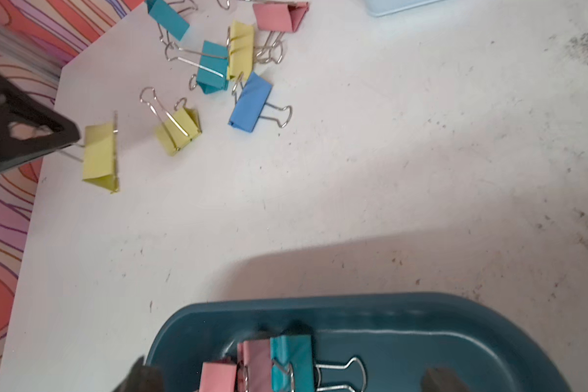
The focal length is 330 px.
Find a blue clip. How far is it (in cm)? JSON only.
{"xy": [292, 351], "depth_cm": 22.8}
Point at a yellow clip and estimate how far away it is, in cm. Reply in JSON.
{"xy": [240, 43], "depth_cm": 34.9}
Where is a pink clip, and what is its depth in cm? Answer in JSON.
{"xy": [253, 349], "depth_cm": 24.1}
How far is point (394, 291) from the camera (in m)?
0.23
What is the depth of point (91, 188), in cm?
47.8
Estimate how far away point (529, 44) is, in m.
0.22
